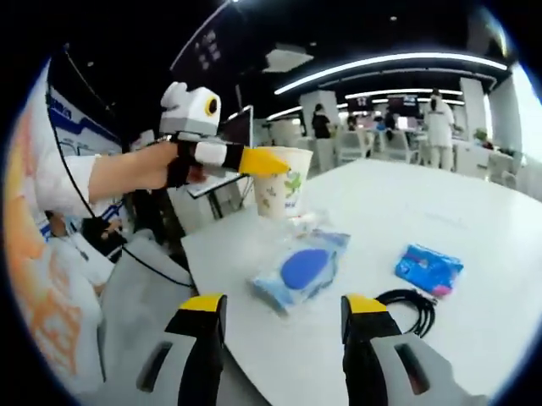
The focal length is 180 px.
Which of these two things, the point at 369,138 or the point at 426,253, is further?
the point at 369,138

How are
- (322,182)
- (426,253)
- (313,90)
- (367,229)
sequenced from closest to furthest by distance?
(426,253), (367,229), (322,182), (313,90)

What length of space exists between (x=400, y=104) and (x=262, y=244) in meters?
3.43

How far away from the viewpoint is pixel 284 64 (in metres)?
2.50

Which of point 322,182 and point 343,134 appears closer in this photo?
point 322,182

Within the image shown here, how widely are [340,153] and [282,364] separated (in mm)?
3225

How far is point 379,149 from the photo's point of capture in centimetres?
278.4

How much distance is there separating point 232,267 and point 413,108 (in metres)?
3.54

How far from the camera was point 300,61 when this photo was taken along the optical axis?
2.44m

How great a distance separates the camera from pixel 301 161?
183mm

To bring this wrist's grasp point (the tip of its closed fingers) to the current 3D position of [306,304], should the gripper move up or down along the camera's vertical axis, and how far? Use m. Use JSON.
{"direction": "down", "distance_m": 0.096}

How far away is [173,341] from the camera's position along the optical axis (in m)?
0.05

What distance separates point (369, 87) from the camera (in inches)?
149.13

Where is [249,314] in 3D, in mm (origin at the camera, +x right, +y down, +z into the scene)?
(-51, 173, 259)

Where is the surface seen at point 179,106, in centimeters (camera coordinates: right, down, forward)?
(-12.0, -12.6, 16.4)

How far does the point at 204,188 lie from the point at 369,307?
1.999 feet

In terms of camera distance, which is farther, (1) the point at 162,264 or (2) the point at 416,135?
(2) the point at 416,135

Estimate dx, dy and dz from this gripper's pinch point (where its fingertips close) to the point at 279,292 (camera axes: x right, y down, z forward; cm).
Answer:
(-1.1, 8.1, 15.0)

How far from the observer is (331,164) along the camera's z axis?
361.3 centimetres

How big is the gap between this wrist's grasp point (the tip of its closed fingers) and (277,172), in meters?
0.10

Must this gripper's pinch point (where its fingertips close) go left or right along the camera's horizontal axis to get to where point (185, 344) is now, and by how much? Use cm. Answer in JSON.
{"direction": "left", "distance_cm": 4.8}

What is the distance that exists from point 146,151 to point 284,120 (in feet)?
16.57

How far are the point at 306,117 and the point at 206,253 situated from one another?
5.08 m

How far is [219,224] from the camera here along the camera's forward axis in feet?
2.00

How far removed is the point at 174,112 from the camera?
0.539 ft

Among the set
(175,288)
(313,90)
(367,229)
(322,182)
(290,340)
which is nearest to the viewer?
(290,340)

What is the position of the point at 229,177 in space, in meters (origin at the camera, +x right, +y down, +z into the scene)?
(-0.184, -0.121, 0.623)
